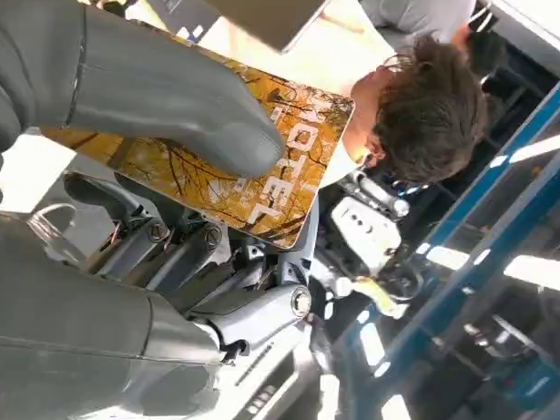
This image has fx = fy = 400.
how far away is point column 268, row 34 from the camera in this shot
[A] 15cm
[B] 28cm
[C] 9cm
B
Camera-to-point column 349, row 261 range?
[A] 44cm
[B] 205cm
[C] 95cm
B
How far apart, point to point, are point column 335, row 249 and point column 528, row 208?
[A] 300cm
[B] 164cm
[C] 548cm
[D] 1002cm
A
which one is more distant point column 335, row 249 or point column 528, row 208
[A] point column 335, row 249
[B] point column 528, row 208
B
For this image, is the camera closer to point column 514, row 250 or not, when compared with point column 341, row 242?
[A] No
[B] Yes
A
